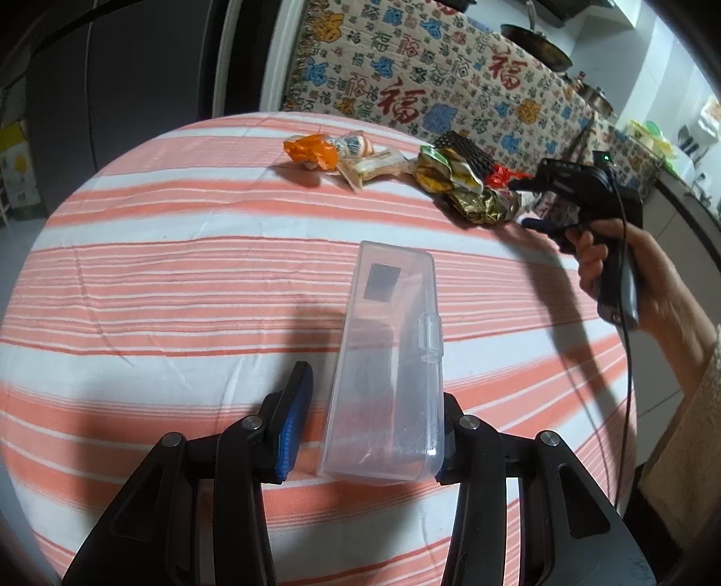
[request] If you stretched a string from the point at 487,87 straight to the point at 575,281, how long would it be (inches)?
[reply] 23.7 inches
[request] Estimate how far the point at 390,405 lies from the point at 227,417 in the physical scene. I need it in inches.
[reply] 3.0 inches
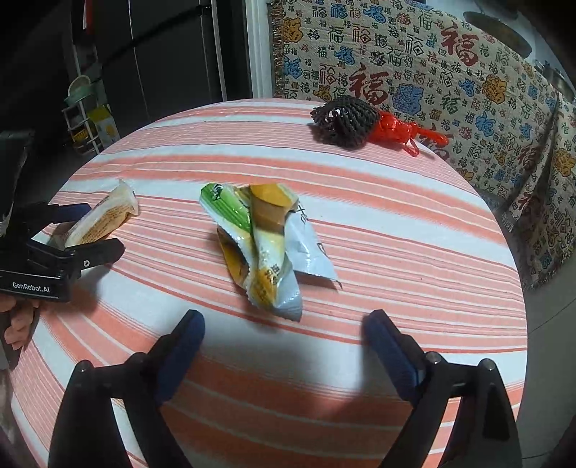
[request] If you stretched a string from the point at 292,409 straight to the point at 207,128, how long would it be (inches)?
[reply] 13.6 inches
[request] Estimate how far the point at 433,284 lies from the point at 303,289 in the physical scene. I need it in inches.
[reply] 3.6 inches
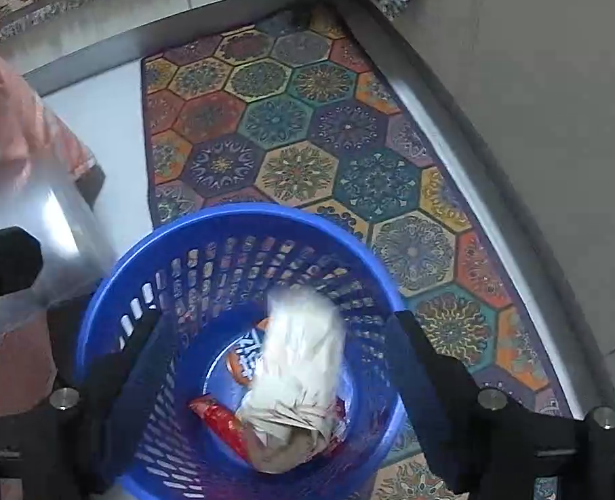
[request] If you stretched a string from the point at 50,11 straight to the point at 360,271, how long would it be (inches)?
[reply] 31.1 inches
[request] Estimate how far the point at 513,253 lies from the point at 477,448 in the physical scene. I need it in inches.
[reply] 21.9 inches
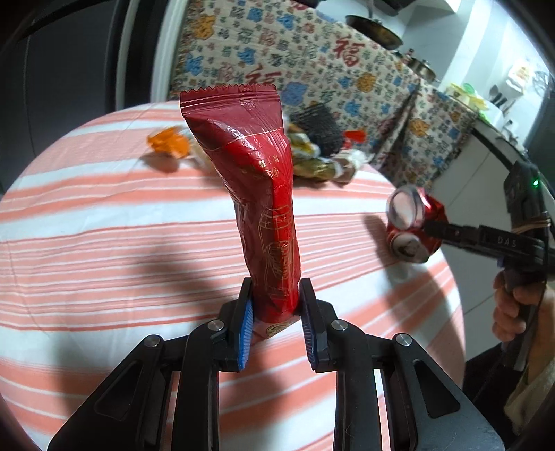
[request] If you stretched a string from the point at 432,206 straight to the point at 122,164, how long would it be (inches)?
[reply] 13.8 inches
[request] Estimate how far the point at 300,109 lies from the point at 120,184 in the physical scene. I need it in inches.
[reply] 27.9 inches
